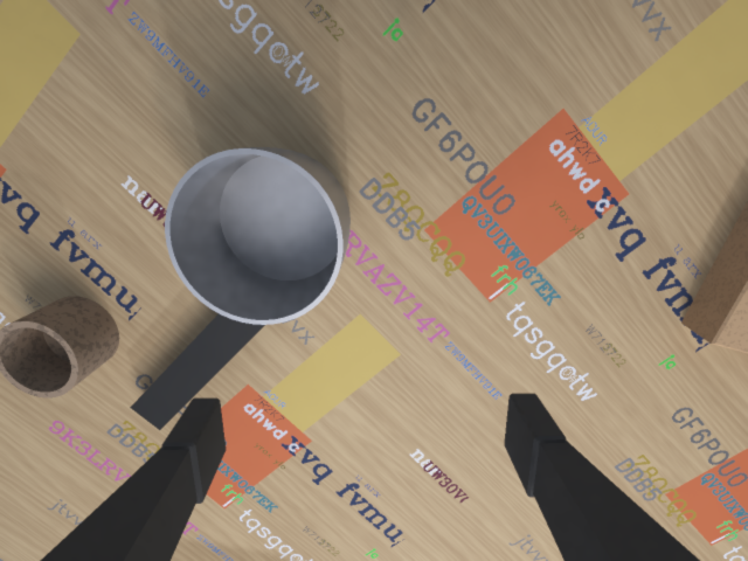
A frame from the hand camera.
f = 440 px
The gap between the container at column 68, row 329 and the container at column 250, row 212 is 7 cm.
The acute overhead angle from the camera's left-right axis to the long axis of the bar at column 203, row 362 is 45 deg.
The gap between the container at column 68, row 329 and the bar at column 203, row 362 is 2 cm.
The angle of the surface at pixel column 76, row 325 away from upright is 0 deg.
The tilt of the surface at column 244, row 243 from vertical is 90 deg.
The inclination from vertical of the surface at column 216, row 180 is 4 deg.
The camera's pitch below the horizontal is 71 deg.
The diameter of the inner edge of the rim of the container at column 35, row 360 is 3 cm.
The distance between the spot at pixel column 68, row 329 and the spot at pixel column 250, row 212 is 9 cm.
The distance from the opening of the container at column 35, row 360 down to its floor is 2 cm.
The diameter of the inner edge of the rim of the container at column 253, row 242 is 5 cm.
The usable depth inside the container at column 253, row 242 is 4 cm.
